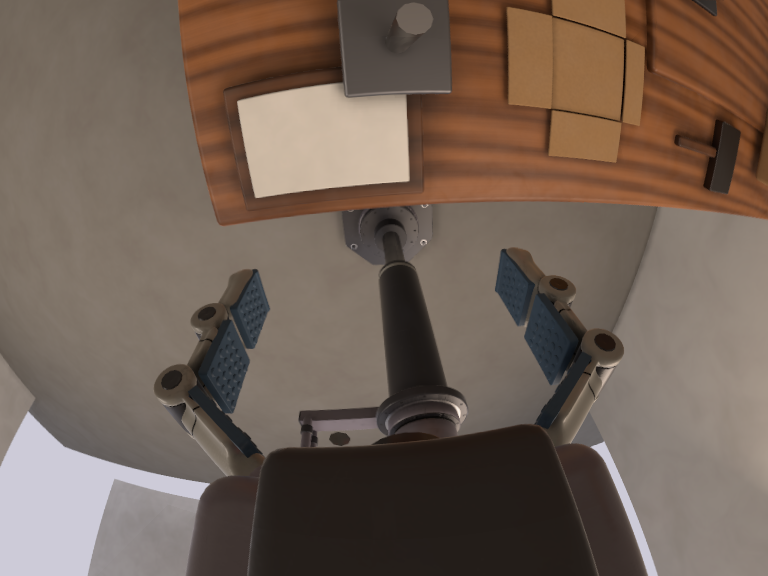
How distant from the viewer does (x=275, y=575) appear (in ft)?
0.059

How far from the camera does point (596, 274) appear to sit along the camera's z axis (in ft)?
4.955

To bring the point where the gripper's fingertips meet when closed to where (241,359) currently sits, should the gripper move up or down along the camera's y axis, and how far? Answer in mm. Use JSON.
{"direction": "down", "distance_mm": 31}

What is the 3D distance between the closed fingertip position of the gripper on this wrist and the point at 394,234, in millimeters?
987

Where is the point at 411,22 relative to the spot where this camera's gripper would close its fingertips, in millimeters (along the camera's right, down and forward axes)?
(20, -180, 28)

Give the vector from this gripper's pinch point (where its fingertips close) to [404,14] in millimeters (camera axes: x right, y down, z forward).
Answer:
(15, -185, 24)

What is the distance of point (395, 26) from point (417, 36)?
0.018m

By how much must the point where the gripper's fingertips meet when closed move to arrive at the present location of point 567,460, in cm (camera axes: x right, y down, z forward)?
(3.3, 3.4, -9.7)

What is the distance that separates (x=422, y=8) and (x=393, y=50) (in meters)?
0.107

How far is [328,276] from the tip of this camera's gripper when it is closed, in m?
1.301

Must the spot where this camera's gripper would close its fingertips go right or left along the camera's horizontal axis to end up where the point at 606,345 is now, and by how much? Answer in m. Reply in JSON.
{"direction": "right", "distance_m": 0.069}

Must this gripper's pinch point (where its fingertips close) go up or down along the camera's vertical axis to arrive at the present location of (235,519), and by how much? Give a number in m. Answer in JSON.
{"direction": "down", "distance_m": 0.041}

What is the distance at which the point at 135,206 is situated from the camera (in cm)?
112.5

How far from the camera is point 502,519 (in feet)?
0.071

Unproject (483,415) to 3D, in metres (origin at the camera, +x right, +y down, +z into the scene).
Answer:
(0.745, 0.955, 2.192)

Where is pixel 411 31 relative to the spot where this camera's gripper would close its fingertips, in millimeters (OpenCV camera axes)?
(20, -174, 32)

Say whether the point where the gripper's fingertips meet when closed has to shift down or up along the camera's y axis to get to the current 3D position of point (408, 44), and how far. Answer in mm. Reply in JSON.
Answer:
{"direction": "up", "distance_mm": 204}

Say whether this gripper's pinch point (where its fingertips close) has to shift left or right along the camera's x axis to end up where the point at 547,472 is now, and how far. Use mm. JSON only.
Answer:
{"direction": "right", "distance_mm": 17}

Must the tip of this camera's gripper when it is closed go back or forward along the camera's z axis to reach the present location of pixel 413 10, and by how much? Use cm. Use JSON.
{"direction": "forward", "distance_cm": 2.3}
